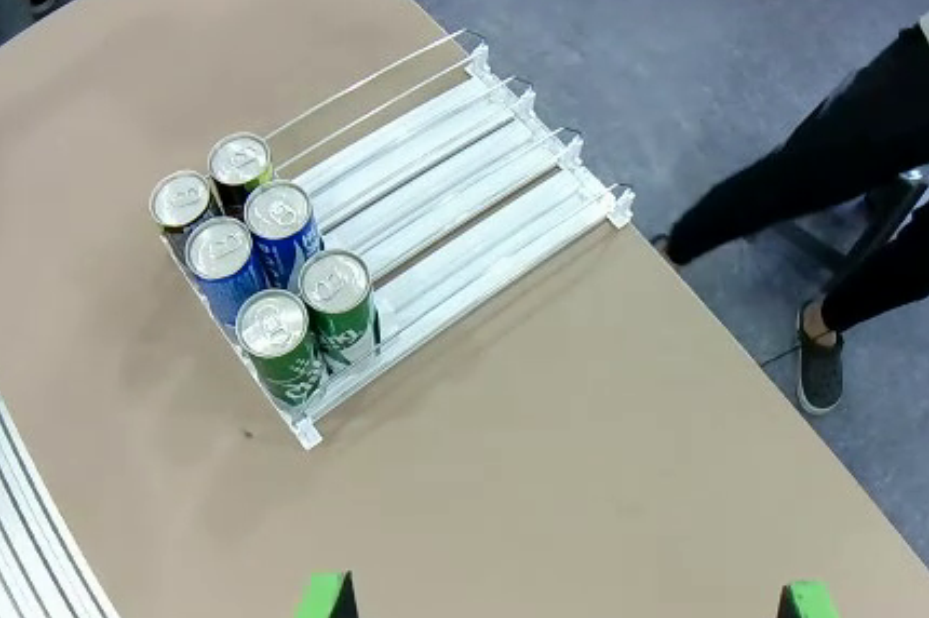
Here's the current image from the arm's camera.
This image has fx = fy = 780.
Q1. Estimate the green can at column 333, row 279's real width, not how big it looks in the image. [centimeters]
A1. About 4.7 centimeters.

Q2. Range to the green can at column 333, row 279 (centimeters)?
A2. About 53.7 centimeters.

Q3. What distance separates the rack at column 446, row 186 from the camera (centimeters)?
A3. About 72.8 centimeters.

